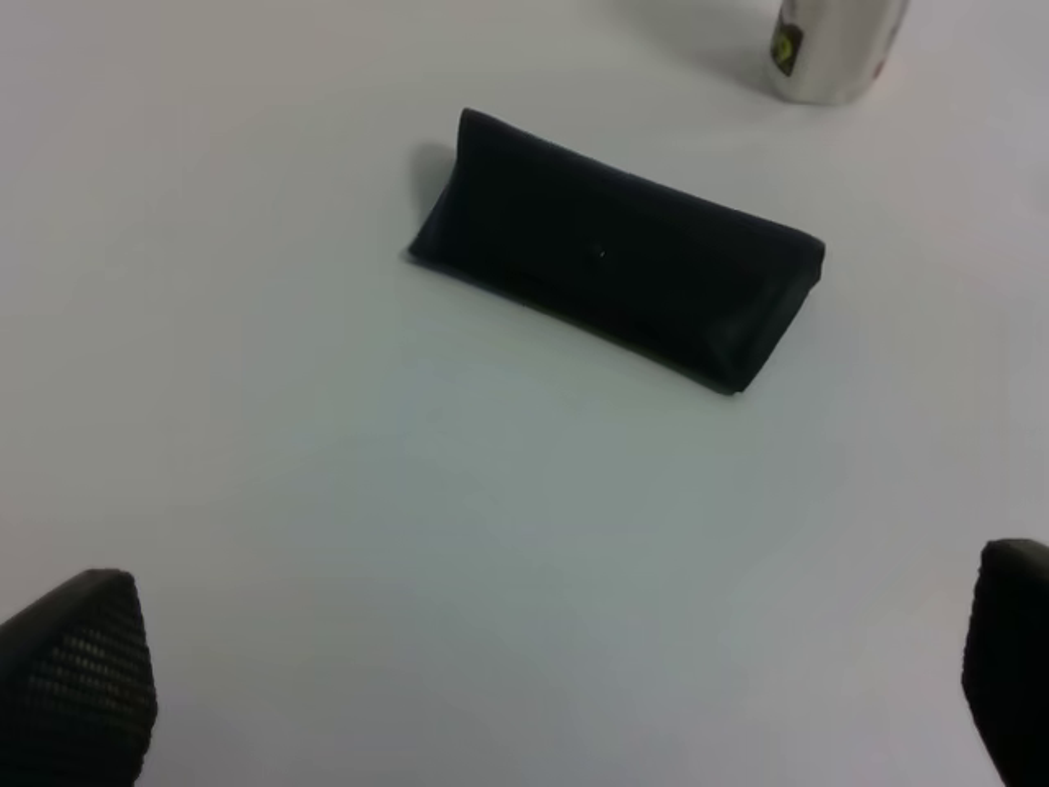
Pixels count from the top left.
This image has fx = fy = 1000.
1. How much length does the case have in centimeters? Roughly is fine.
15cm
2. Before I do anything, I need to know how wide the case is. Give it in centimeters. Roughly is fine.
6cm
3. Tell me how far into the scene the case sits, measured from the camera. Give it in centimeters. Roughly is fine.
40cm
